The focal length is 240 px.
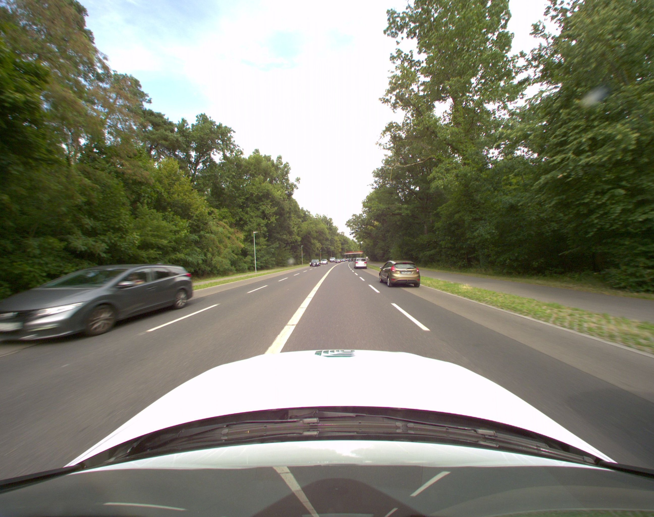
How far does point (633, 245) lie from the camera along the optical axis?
8907 millimetres

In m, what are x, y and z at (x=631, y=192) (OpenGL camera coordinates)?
(10.83, 2.31, -8.82)

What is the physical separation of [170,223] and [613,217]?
2505cm

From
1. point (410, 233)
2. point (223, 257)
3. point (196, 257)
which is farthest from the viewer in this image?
point (410, 233)

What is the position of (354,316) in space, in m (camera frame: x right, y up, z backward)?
(0.61, -1.53, -6.37)

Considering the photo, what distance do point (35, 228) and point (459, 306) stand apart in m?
21.3

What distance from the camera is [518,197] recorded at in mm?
14474

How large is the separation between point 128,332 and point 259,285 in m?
8.96

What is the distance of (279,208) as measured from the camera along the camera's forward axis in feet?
145

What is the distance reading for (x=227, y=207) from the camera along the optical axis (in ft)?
135

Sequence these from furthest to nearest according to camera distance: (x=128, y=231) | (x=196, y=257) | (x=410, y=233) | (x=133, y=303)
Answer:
(x=410, y=233) → (x=196, y=257) → (x=128, y=231) → (x=133, y=303)

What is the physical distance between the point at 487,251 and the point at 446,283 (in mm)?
9420

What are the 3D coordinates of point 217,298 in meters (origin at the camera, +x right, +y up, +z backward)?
(-4.45, -1.61, -9.58)

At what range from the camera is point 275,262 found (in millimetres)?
47979

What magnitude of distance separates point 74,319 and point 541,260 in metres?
24.8

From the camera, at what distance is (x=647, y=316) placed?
595cm

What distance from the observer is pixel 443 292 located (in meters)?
11.1

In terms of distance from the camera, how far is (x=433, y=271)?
25.0 metres

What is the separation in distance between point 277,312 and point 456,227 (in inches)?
886

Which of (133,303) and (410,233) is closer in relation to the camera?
(133,303)

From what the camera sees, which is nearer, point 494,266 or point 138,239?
point 138,239

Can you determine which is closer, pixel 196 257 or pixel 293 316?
pixel 293 316

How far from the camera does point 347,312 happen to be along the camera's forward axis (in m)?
6.93
